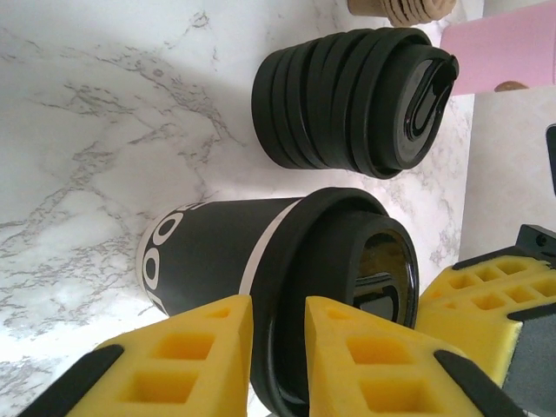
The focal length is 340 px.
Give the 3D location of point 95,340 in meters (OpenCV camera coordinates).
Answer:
(-0.090, 0.067, 0.168)

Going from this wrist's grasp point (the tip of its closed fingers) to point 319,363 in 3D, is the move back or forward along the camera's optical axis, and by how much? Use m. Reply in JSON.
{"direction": "back", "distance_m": 0.029}

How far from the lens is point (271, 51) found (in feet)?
0.792

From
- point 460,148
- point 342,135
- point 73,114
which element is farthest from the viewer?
point 460,148

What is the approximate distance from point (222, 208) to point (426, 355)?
0.109 m

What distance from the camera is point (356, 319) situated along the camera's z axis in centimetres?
7.5

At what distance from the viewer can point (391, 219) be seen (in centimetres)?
12.2

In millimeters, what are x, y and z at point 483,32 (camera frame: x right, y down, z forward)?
(287, -242, 467)

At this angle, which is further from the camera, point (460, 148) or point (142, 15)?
point (460, 148)

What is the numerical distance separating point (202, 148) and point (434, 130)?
0.148m

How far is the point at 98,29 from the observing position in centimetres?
15.7

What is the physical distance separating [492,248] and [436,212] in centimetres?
24.7

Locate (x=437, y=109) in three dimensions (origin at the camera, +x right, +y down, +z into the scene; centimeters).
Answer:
(10.2, -6.1, 21.4)

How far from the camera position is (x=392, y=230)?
0.405 ft

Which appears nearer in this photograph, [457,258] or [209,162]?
[209,162]

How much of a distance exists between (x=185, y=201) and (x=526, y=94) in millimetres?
754

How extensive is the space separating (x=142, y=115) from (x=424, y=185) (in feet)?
1.411

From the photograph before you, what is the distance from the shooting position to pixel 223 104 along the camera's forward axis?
21.5 centimetres

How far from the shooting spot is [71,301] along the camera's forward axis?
0.158 metres

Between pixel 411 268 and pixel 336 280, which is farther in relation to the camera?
pixel 411 268

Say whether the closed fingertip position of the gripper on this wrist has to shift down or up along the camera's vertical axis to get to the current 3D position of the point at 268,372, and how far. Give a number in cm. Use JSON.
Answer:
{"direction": "down", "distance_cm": 1.8}

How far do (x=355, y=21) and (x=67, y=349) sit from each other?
0.340 meters

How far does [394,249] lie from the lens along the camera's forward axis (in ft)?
0.430

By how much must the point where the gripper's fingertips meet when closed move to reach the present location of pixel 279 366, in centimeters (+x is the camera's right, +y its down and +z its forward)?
(0.0, 1.8, 0.6)

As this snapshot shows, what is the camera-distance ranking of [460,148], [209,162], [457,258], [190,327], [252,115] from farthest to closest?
[457,258], [460,148], [252,115], [209,162], [190,327]

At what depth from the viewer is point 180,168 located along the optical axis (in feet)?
0.641

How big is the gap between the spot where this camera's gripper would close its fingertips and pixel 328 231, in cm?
3.0
